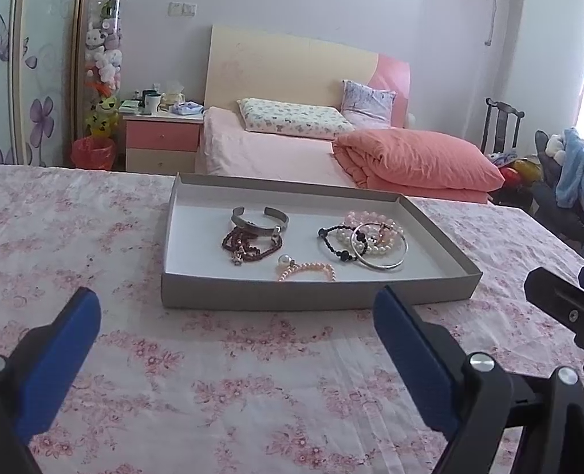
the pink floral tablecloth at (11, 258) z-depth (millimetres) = 257
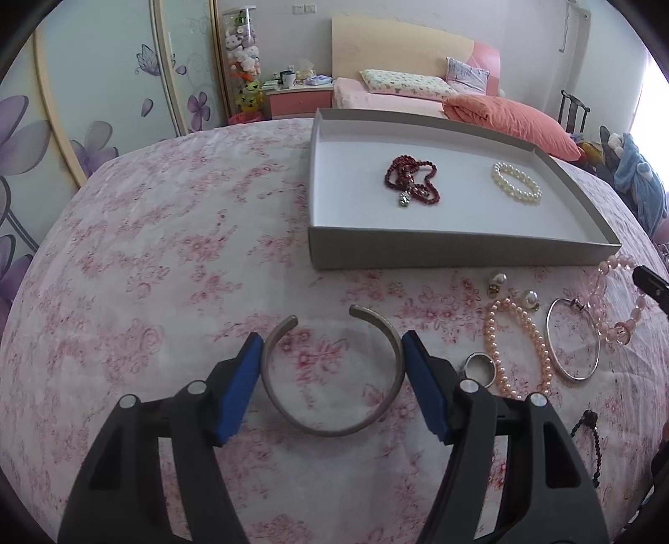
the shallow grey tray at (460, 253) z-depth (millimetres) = 146
